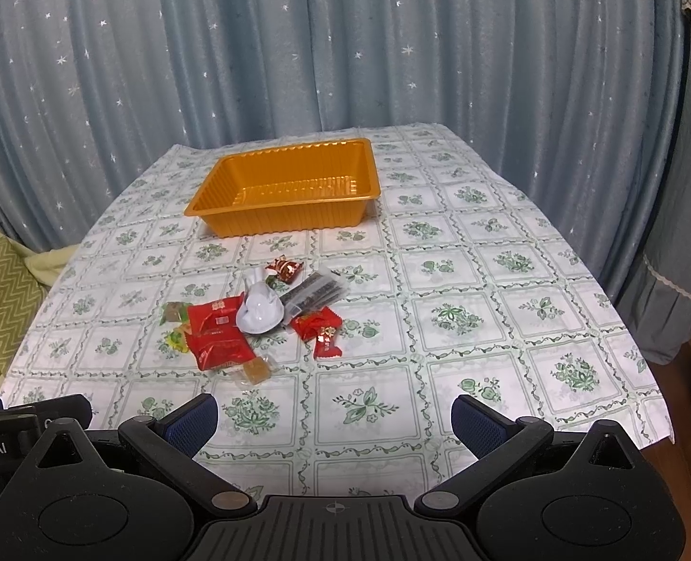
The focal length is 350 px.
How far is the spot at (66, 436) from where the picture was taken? The depth is 2.4 inches.
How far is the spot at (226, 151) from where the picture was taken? The depth is 34.6 inches.
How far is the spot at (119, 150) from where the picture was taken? The depth is 36.0 inches.
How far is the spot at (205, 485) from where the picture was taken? The depth is 2.2 inches.
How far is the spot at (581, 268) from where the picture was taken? The depth is 15.8 inches.
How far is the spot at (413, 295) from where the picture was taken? The depth is 15.5 inches.
